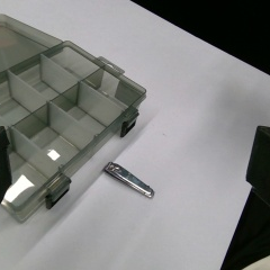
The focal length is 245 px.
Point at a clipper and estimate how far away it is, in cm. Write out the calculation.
Position in the image: (130, 180)
Edge pixels: (105, 165), (154, 193)
Span in pixels = sqrt((154 - 105)**2 + (193 - 165)**2) = 56 px
Actual span ~ 5.9 cm
Distance = focal length * actual span / span in pixels = 245 * 5.9 / 56 = 25.8 cm
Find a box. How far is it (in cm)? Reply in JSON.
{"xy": [33, 113], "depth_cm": 23.8}
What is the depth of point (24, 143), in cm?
22.6
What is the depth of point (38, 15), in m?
0.421
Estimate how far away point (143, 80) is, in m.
0.373
